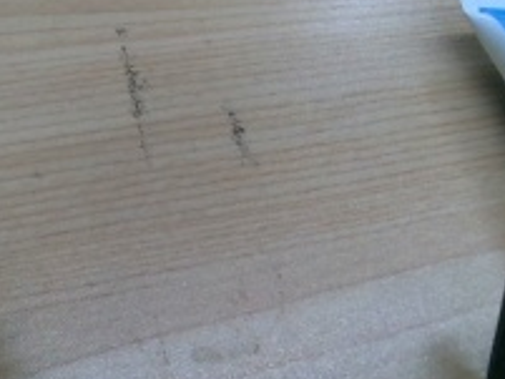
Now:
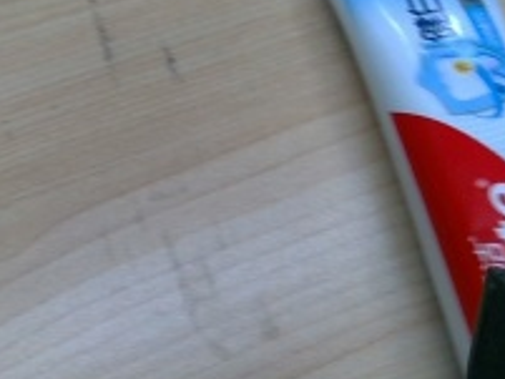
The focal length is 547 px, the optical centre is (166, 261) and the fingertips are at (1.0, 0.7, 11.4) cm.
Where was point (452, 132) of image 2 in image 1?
out of view
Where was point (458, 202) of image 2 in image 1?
out of view
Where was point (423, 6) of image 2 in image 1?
out of view
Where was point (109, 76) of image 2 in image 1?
[135, 140]
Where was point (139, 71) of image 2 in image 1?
[185, 139]
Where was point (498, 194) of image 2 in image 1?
out of view
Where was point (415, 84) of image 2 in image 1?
out of view
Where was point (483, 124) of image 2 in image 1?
out of view
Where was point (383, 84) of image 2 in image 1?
out of view
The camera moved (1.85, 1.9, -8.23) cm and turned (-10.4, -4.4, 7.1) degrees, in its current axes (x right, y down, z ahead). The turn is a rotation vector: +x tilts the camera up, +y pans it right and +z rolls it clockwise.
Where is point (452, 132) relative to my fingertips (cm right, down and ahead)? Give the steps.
Match in image 1: out of view, so can't triangulate
Depth ≈ 14.7 cm
Right of the camera = (x - centre x) · depth / focal length = (452 - 166) · 14.7 / 547 = 7.7 cm
Down from the camera = (y - centre y) · depth / focal length = (132 - 261) · 14.7 / 547 = -3.5 cm
Offset = (right, down, depth) - fingertips = (7.7, -3.5, 14.7) - (1.0, 0.7, 11.4) = (6.7, -4.2, 3.3) cm
Would closing now pinch that exact spot? no
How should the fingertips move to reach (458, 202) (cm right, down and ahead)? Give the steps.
Match in image 1: out of view, so can't triangulate
Depth ≈ 14.1 cm
Right of the camera = (x - centre x) · depth / focal length = (458 - 166) · 14.1 / 547 = 7.5 cm
Down from the camera = (y - centre y) · depth / focal length = (202 - 261) · 14.1 / 547 = -1.5 cm
Offset = (right, down, depth) - fingertips = (7.5, -1.5, 14.1) - (1.0, 0.7, 11.4) = (6.5, -2.2, 2.7) cm
Would closing now pinch that exact spot? no
